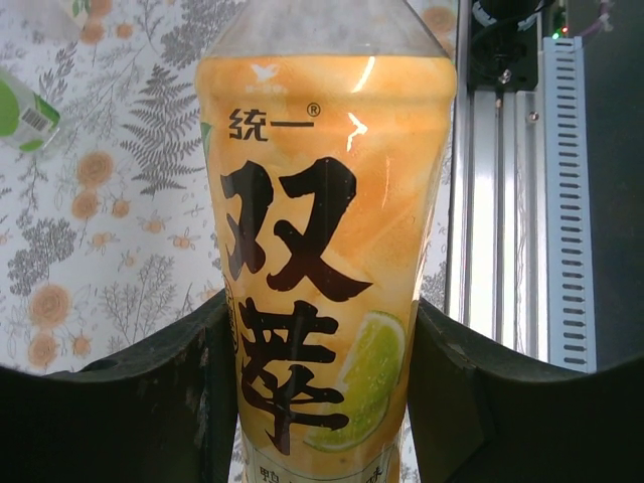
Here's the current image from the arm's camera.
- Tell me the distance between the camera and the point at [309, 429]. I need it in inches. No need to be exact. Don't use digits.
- four inches
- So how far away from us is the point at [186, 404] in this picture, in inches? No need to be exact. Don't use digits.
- three inches
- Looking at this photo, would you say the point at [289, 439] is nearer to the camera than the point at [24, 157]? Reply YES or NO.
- YES
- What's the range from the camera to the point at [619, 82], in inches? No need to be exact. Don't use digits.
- sixteen inches
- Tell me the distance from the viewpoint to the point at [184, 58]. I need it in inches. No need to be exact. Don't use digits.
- eighteen inches
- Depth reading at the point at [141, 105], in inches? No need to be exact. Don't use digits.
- seventeen inches
